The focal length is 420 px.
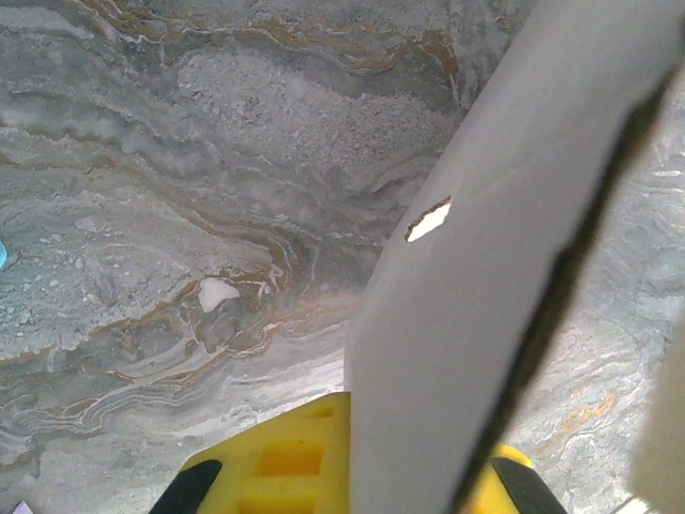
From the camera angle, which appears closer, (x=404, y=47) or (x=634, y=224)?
(x=404, y=47)

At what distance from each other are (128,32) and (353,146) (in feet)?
0.44

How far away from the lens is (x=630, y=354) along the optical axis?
12.17 inches

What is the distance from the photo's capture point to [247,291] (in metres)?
0.24

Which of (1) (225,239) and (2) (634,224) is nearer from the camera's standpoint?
(1) (225,239)

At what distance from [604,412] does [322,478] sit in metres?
0.32

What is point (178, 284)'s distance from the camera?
0.23 meters

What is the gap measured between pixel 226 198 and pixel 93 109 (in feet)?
0.27

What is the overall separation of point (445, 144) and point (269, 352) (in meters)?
0.17

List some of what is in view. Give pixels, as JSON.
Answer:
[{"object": "white panel", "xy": [502, 246]}]

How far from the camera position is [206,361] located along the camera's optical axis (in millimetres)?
240

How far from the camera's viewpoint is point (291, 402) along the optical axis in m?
0.25

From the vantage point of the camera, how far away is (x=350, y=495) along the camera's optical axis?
0.181ft

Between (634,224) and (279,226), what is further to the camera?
(634,224)

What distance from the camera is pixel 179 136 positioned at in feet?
0.75

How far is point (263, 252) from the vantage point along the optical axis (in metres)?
0.24

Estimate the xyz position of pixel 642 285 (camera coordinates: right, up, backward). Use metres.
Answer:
(0.218, -0.020, -0.307)

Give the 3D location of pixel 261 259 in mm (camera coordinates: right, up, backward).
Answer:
(-50, -1, -244)
